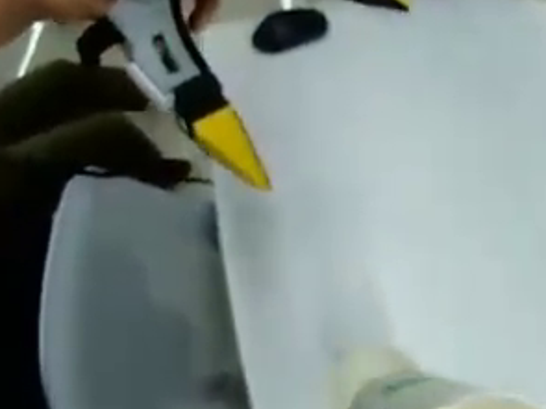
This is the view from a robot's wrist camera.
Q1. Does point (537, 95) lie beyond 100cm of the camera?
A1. no

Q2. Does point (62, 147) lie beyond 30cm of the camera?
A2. yes

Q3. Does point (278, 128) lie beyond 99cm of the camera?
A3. no

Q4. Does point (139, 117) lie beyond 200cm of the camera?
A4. no

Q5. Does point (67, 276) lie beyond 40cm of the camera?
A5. no

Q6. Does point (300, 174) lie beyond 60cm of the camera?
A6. no

